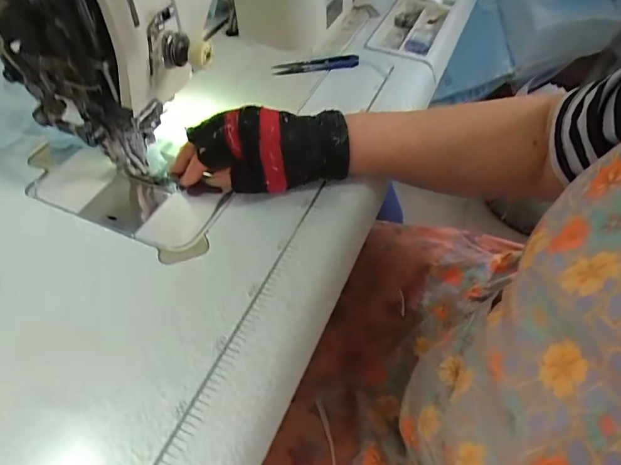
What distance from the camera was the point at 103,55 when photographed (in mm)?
312

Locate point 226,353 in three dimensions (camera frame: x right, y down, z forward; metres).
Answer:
(-0.060, 0.086, 0.316)

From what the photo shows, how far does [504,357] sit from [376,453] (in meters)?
0.199

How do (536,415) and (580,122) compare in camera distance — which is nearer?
(536,415)

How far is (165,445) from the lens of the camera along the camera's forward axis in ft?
0.910

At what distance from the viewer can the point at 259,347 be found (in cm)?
31.9

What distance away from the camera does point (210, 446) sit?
0.279 metres

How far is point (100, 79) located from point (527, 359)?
34.6 centimetres

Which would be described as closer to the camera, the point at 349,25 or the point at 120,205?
the point at 120,205

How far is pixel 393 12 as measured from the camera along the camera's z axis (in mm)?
605

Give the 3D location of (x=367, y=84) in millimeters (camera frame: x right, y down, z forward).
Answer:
(66, -172, 517)

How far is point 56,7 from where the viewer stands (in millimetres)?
275

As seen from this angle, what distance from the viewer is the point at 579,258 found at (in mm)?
239

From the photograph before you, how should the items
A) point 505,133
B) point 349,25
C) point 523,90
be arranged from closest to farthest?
point 505,133, point 349,25, point 523,90

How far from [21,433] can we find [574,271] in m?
0.345

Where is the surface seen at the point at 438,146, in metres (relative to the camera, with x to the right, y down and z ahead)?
(0.117, -0.079, 0.404)

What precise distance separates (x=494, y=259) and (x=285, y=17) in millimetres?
362

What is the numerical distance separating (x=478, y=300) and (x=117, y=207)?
389 millimetres

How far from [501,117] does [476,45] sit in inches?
43.28

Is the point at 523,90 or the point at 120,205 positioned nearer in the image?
the point at 120,205

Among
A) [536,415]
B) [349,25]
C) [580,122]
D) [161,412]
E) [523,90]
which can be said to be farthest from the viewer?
[523,90]

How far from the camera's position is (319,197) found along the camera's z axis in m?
0.409

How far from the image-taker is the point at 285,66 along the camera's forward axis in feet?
1.748
